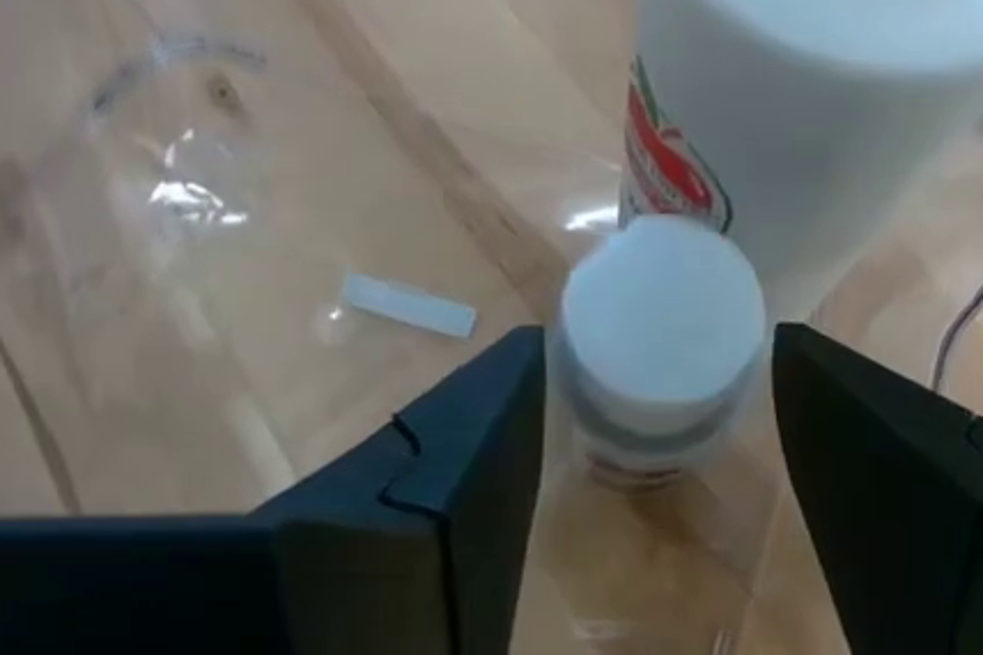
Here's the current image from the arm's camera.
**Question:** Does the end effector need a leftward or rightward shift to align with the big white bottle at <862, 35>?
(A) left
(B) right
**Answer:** (B)

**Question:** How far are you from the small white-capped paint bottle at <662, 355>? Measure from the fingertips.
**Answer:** 11 mm

